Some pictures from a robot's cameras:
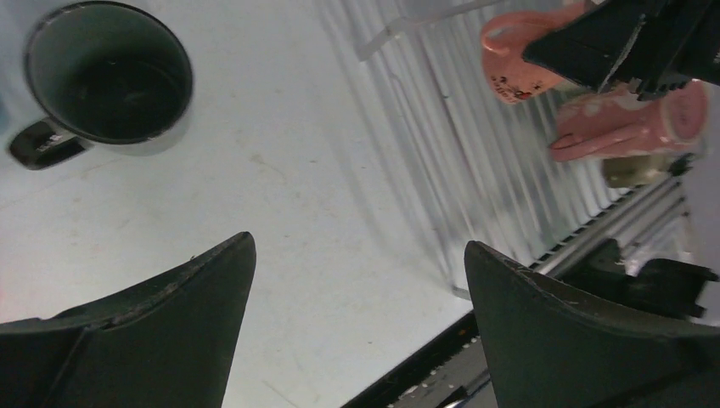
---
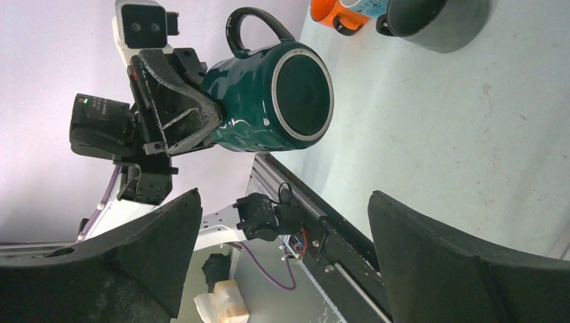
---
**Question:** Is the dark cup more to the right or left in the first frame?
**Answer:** left

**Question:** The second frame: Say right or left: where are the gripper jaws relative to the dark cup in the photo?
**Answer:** left

